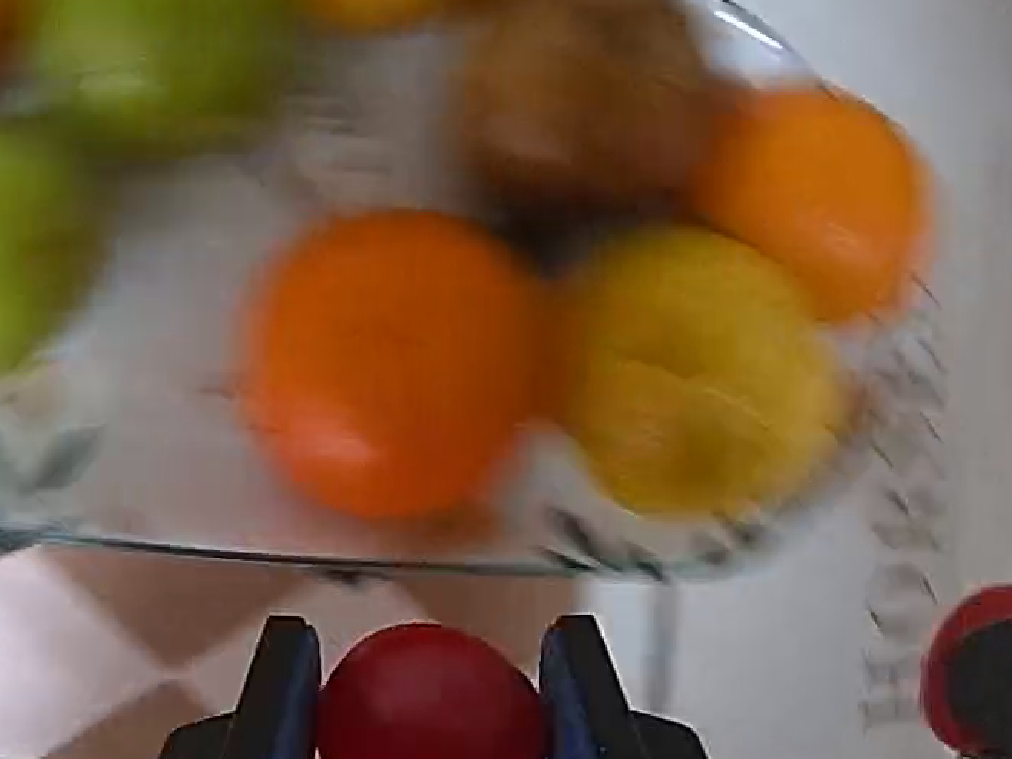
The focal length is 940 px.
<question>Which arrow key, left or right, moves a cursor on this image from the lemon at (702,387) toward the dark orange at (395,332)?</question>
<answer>left</answer>
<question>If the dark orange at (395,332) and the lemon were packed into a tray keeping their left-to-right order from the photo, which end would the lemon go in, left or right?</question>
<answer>right</answer>
